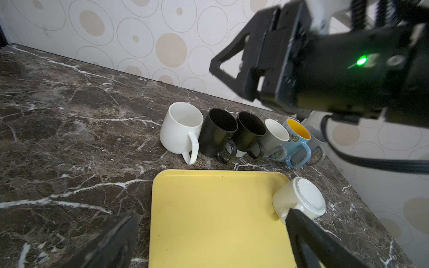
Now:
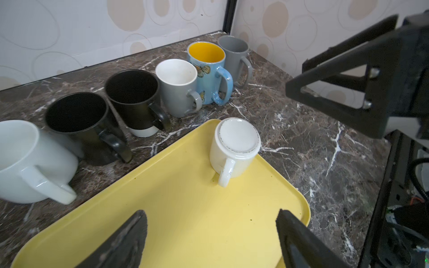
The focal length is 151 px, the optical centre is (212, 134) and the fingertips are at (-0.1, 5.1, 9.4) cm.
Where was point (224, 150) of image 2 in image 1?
[298, 196]
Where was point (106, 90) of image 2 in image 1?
[239, 115]
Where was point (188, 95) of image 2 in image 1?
[277, 147]
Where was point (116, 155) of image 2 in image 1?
[218, 155]
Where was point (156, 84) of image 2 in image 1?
[265, 129]
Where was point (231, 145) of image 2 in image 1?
[304, 196]
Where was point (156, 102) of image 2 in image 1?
[261, 139]
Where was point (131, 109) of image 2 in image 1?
[243, 135]
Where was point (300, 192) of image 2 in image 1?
out of view
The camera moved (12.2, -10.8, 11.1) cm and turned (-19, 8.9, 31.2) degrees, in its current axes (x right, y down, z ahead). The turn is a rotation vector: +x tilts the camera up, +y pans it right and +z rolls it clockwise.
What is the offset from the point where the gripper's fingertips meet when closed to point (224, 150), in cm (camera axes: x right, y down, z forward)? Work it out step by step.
Match in image 1: (298, 196)
Lens distortion: small
With the camera's turn undone = (298, 196) rotated by (19, -8.9, -31.2) degrees = (273, 101)
Parallax in x = 273 - 224 = 49 px
Pixels from centre = 273 - 212 = 61 px
Depth = (focal length × move right - pixels from centre × move ahead) / parallax = (151 × 12.2 - 61 × 11.1) / 49 = (1842.2 - 677.1) / 49 = 1165.1 / 49 = 23.8 cm
Right of the camera = (x - centre x) × depth / focal length = (224 - 212) × 23.8 / 151 = 1.9 cm
Down from the camera = (y - centre y) × depth / focal length = (150 - 134) × 23.8 / 151 = 2.5 cm
Offset = (right, down, depth) - fingertips = (1.9, 2.5, 23.8) - (-0.1, 5.1, 9.4) = (2.0, -2.6, 14.4) cm
Between the fingers? no
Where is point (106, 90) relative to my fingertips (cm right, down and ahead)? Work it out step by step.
Match in image 1: (239, 115)
Lens distortion: small
With the camera's turn undone = (239, 115) rotated by (19, -8.9, -31.2) degrees = (188, 56)
Parallax in x = 188 - 106 = 82 px
Pixels from centre = 188 - 212 = -24 px
Depth = (focal length × move right - pixels from centre × move ahead) / parallax = (151 × 12.2 - (-24) × 11.1) / 82 = (1842.2 - (-266.4)) / 82 = 2108.6 / 82 = 25.7 cm
Right of the camera ≈ -18.3 cm
Down from the camera ≈ -7.1 cm
Offset = (right, down, depth) - fingertips = (-18.3, -7.1, 25.7) - (-0.1, 5.1, 9.4) = (-18.2, -12.2, 16.3) cm
Between the fingers? no
